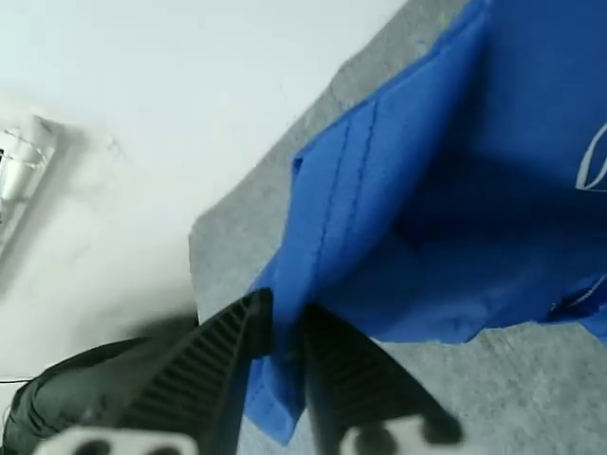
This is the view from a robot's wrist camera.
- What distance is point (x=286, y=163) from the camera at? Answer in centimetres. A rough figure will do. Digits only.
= 57
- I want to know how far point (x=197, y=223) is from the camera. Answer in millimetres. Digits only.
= 709
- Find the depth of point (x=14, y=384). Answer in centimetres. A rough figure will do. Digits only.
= 99
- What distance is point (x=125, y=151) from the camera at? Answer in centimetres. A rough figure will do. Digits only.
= 56
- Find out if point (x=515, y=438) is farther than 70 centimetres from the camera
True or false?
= false
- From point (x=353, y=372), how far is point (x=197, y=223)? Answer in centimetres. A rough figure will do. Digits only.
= 64
